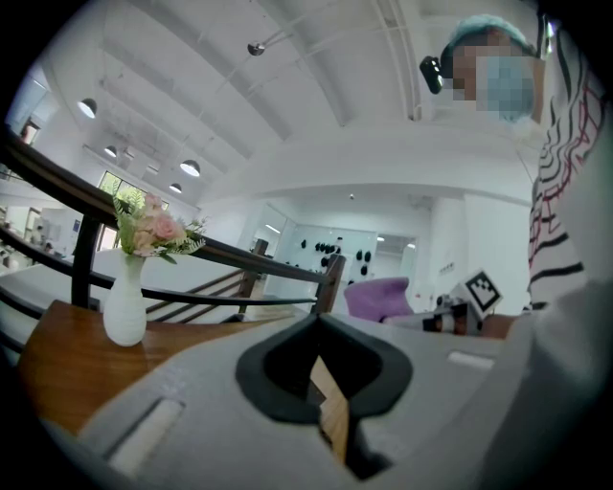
In terms of distance to the camera, which is greater: the point at (384, 158) or the point at (373, 237)? Tell me briefly. -> Probably the point at (373, 237).
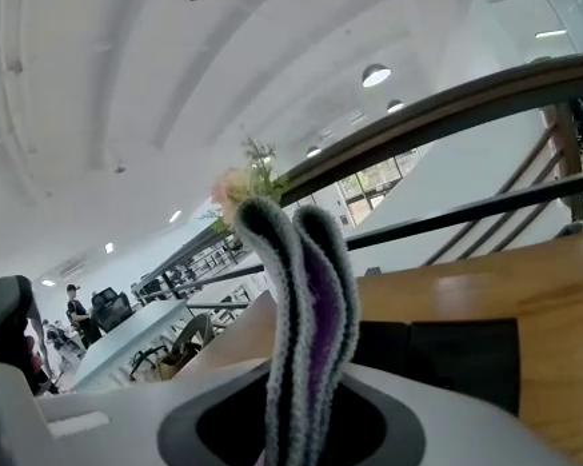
In terms of distance to the camera, which is greater: the point at (379, 94) or the point at (408, 115)? Tell me briefly. -> Probably the point at (379, 94).
